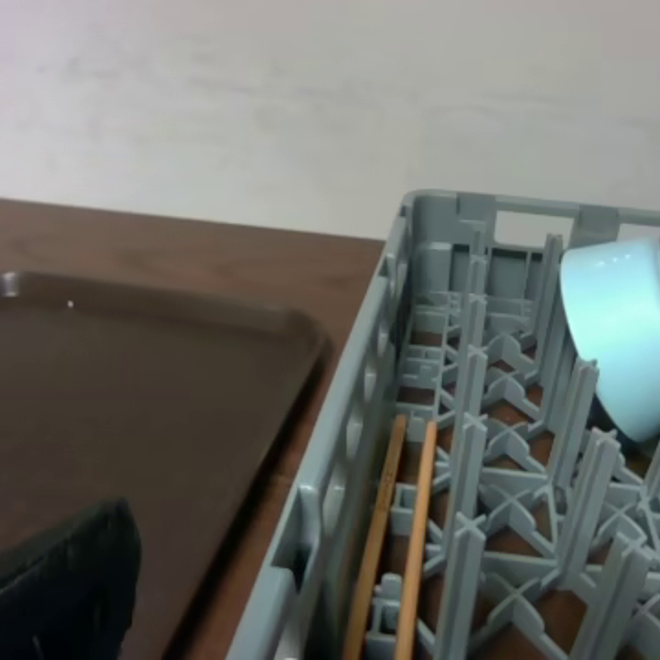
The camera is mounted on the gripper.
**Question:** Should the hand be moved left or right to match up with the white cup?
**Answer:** Right

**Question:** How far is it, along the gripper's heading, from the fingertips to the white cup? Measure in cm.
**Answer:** 21 cm

